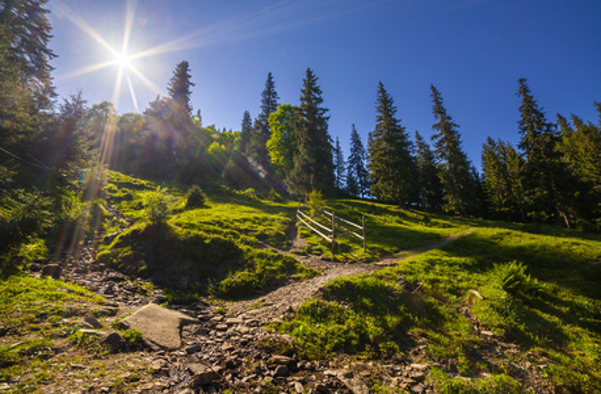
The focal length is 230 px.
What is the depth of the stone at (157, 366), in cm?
452.5
